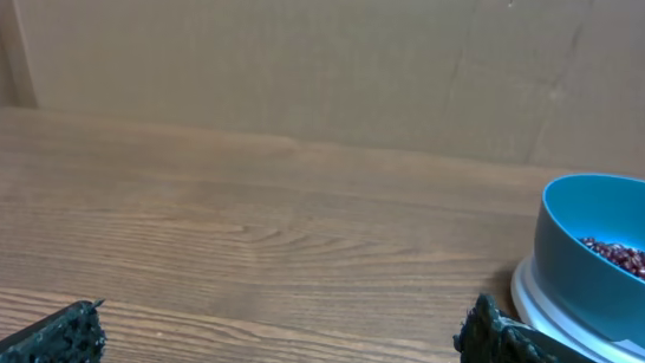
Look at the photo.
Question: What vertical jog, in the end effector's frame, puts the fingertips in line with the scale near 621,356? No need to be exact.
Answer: 140 millimetres down

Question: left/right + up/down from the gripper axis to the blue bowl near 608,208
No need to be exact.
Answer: 282 millimetres right, then 92 millimetres down

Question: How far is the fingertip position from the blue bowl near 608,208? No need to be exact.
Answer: 372 millimetres

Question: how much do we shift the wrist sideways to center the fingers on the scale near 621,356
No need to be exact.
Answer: 221 millimetres right

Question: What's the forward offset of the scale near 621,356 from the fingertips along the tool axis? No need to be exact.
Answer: 108 millimetres

